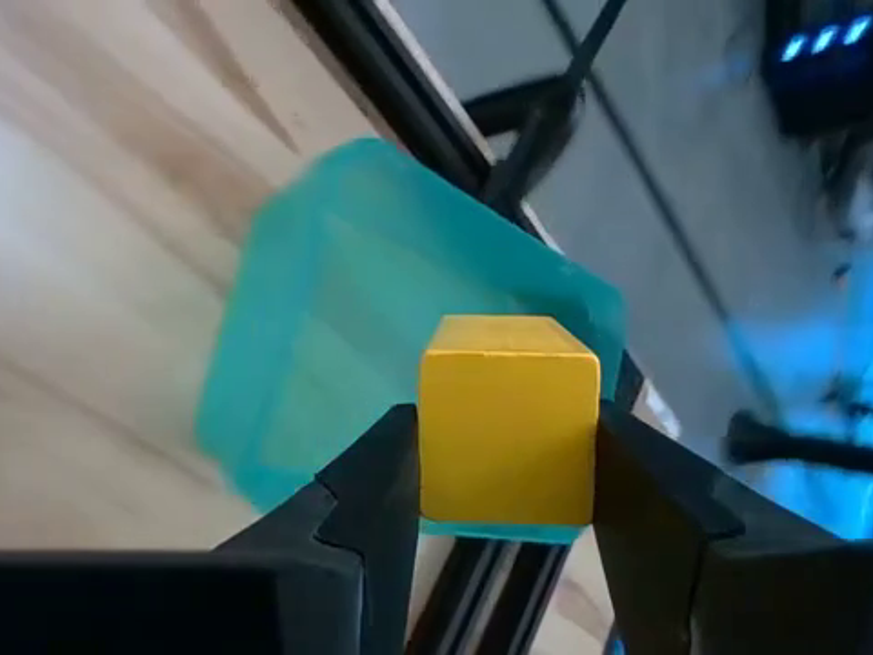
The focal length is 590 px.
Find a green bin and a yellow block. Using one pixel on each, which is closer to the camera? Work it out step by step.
Green bin: at (353, 328), depth ≈ 27.1 cm
Yellow block: at (508, 423), depth ≈ 9.6 cm
Compare the depths: 9.6 < 27.1
Closer: yellow block
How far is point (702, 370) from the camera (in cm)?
251.6
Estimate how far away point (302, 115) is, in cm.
24.9
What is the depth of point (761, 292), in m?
2.94
